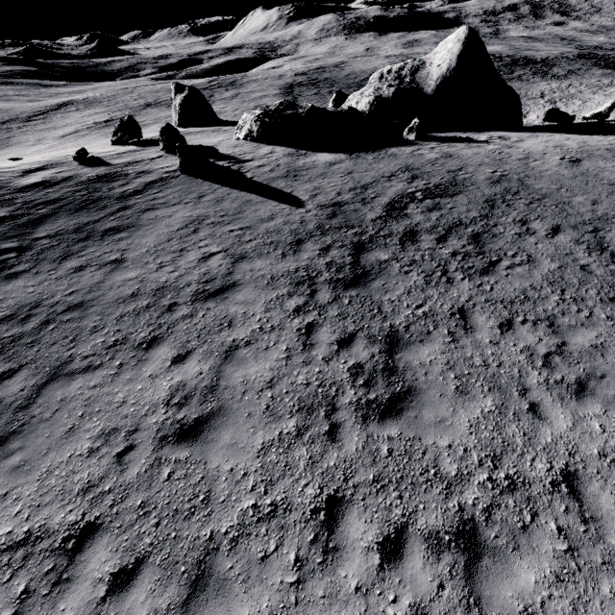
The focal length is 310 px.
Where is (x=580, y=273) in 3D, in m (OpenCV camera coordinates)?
(8.13, -1.01, 9.14)

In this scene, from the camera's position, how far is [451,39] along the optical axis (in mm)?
24438

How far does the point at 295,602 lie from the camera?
438 cm

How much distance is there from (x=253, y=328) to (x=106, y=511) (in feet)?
15.2

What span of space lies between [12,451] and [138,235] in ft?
25.8

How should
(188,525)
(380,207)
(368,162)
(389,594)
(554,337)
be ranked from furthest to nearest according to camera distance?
(368,162) → (380,207) → (554,337) → (188,525) → (389,594)

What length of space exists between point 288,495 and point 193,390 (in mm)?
3098

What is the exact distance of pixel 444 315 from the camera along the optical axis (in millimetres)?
8219

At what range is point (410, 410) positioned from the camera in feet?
20.9

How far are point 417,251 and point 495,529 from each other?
7737 mm

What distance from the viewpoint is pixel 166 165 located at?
16875mm

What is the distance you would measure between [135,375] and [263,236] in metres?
6.34

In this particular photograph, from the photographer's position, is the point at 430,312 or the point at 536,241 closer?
the point at 430,312

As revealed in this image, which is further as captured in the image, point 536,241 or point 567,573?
point 536,241

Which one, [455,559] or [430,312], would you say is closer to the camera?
[455,559]

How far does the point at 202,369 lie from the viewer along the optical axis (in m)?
7.36

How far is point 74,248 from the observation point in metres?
11.2

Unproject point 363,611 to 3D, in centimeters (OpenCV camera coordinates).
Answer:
(78, 423, 427)

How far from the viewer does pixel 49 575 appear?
4.75 m

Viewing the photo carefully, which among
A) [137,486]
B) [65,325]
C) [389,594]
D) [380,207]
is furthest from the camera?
[380,207]

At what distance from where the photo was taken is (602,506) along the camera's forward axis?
4984 millimetres

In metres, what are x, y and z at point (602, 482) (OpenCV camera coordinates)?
(5.01, 2.98, 5.23)

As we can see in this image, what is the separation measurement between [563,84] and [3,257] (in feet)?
247
